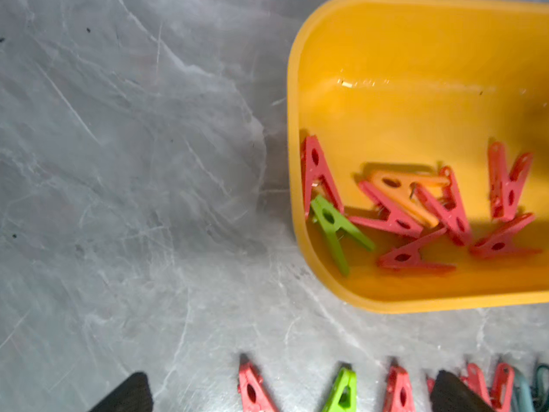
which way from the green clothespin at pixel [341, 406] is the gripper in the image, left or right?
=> left
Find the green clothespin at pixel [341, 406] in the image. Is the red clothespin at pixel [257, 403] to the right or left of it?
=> left
